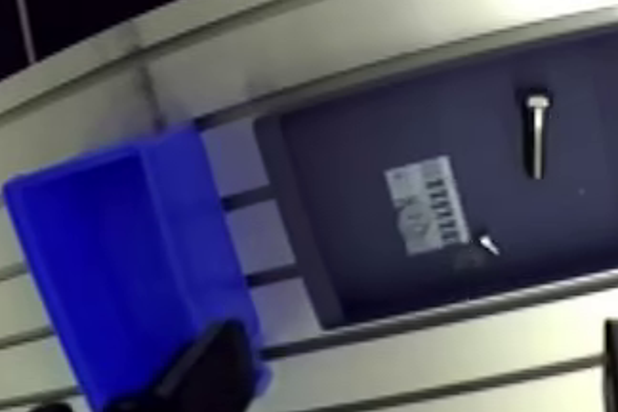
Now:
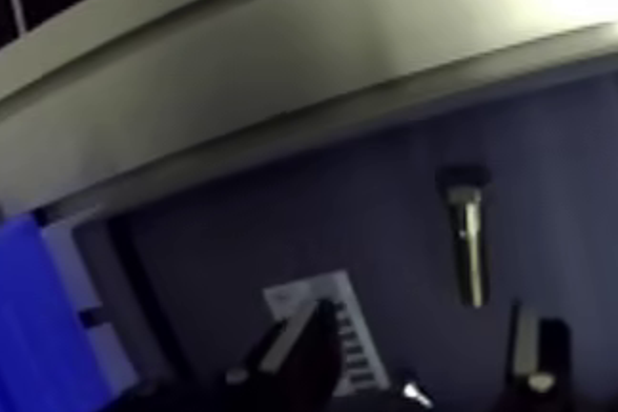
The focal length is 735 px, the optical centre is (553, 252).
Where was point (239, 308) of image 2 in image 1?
[364, 185]
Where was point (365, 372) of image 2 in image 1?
[452, 231]
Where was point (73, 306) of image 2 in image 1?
[219, 192]
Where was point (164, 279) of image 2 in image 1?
[308, 166]
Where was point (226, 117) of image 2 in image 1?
[369, 52]
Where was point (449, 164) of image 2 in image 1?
[523, 86]
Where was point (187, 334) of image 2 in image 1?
[319, 208]
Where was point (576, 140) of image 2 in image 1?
[603, 73]
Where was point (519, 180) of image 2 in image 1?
[567, 97]
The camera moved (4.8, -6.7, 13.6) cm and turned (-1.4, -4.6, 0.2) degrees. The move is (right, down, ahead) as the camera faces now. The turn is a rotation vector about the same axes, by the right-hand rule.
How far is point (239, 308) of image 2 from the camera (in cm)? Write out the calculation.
Same point in image 1: (364, 185)
Lens distortion: too large to triangulate
Depth by eye: about 26.1 cm
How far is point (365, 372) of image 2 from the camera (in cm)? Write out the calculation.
Same point in image 1: (452, 231)
Lens distortion: too large to triangulate
Depth by eye: about 26.8 cm
